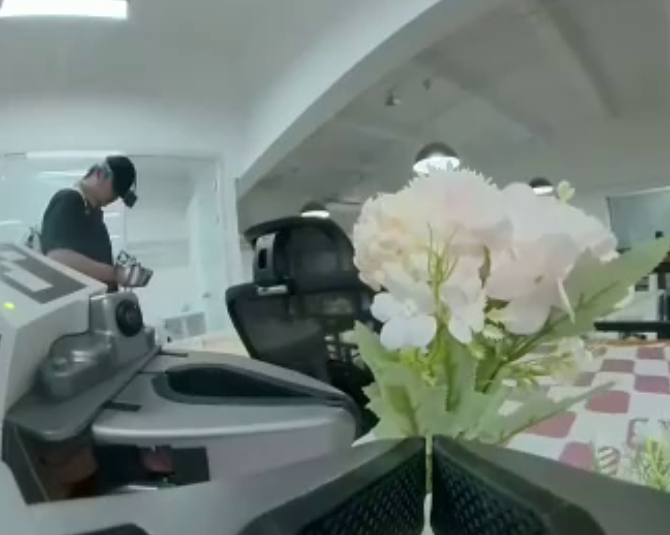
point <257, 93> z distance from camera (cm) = 357.5
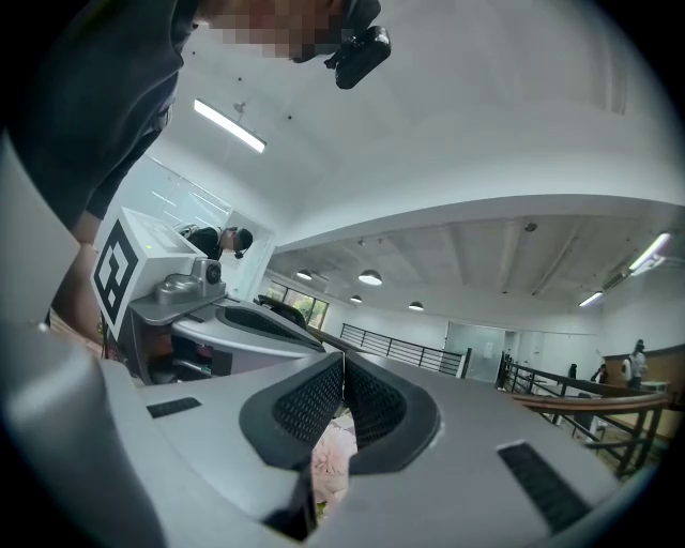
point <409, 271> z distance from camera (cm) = 568.7
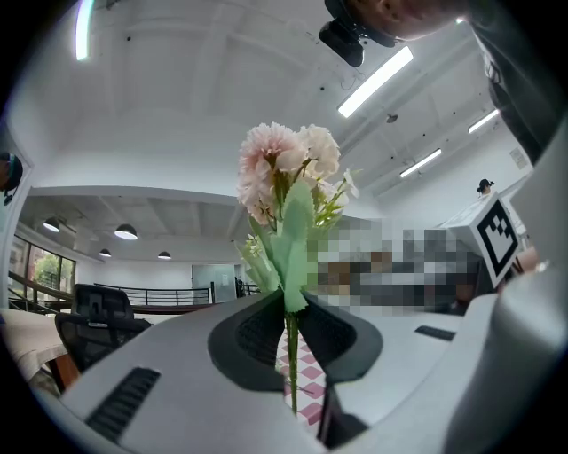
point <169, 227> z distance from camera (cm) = 487.6
